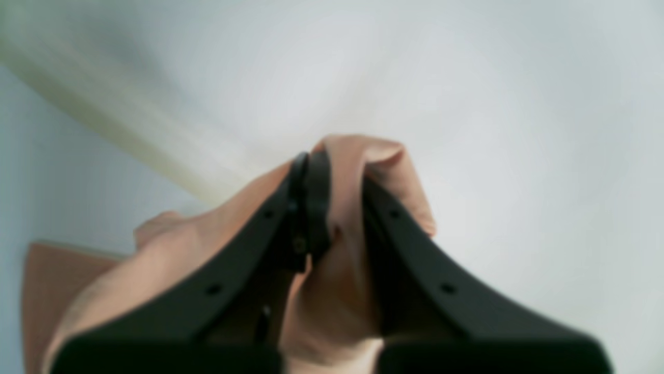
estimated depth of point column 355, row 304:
0.090 meters
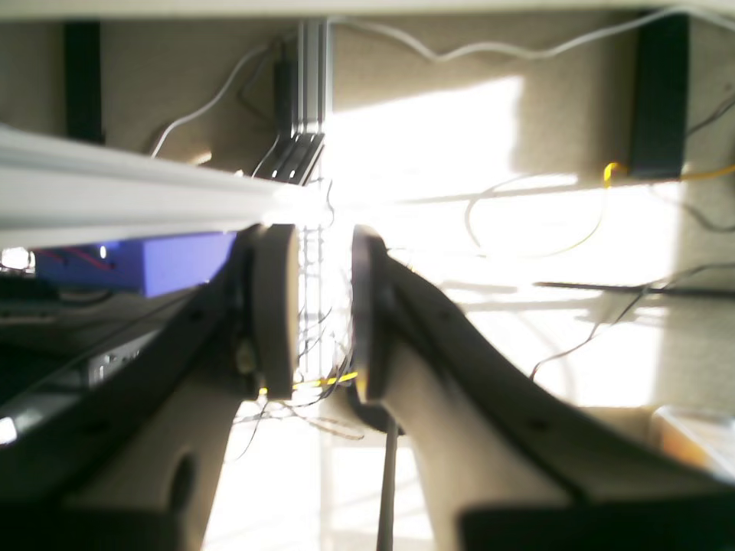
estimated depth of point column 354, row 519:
0.970 meters
